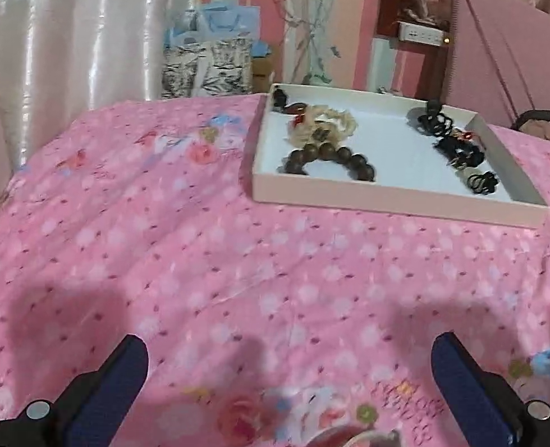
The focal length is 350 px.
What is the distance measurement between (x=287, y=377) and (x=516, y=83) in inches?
48.45

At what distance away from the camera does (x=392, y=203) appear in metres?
0.320

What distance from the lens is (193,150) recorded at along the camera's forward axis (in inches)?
14.70

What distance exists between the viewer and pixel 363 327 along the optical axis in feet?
0.771

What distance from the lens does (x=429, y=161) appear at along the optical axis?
1.340 feet

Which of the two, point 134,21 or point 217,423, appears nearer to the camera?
point 217,423

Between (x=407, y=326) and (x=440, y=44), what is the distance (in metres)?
1.076

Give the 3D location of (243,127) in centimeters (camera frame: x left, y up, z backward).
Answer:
(4.1, 12.4, -43.4)

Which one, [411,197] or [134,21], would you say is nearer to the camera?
[411,197]

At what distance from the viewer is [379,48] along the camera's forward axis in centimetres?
103.1

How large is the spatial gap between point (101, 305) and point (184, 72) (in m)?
0.600

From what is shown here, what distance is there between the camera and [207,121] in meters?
0.441

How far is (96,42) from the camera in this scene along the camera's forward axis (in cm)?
47.3

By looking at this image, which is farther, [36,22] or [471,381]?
[36,22]

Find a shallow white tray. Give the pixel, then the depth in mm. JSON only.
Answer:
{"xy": [389, 200], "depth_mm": 318}

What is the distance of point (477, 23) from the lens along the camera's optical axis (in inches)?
32.78

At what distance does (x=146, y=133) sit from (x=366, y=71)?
92.3 cm

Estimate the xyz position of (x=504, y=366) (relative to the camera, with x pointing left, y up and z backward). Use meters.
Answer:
(-0.171, -0.105, -0.202)
